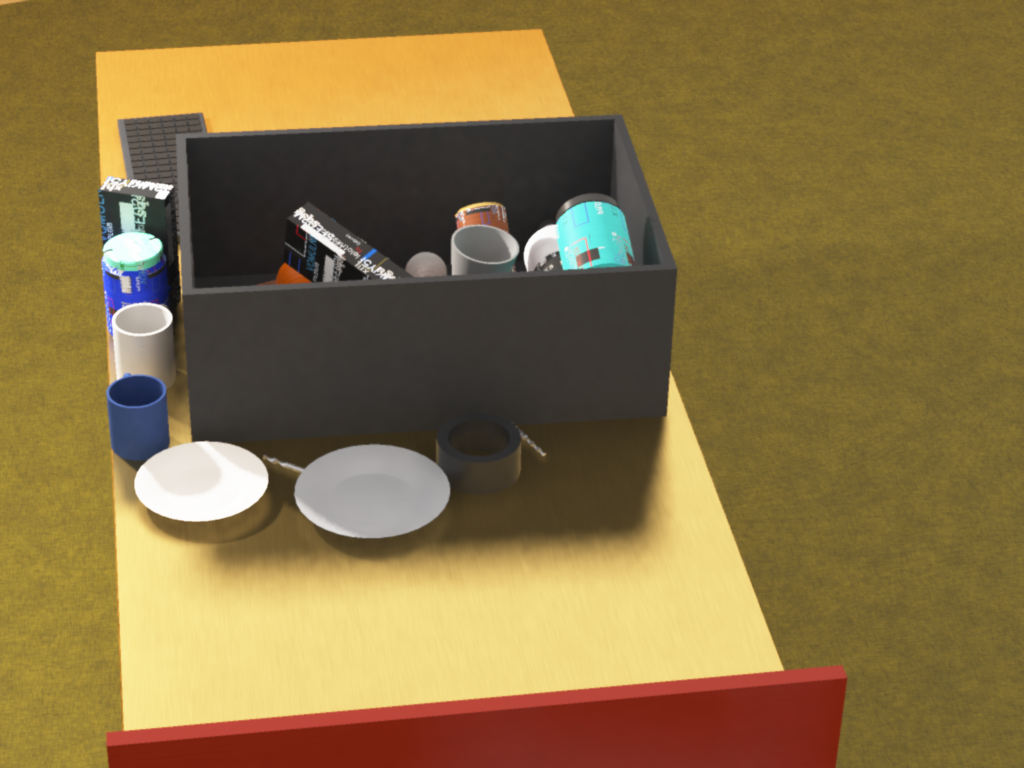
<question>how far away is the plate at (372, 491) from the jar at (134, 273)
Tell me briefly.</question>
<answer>The straight-line distance between the jar at (134, 273) and the plate at (372, 491) is 0.46 m.</answer>
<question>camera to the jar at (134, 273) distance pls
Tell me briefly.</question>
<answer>The estimated depth of the jar at (134, 273) from the camera is 3.12 m.</answer>
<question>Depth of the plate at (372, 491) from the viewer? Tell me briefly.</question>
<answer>In camera coordinates, the plate at (372, 491) has a depth of 2.92 m.</answer>
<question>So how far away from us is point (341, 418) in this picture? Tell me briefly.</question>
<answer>Relative to the camera, point (341, 418) sits at a depth of 3.01 m.</answer>
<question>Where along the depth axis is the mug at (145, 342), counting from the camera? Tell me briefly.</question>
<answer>The mug at (145, 342) is at a depth of 3.04 m.</answer>
